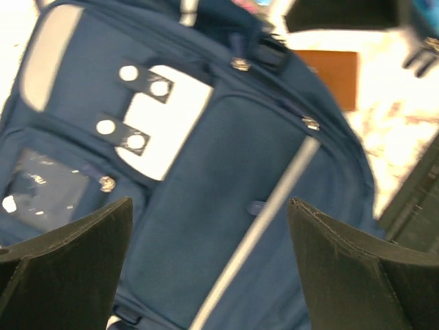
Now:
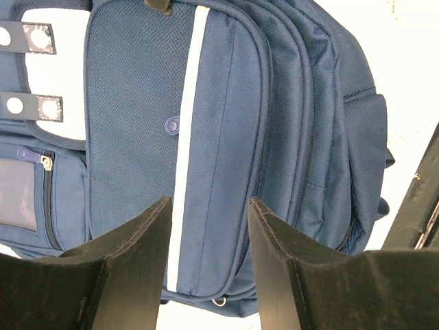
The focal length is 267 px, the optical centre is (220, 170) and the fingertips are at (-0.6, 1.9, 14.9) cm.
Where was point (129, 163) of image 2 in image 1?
[197, 221]
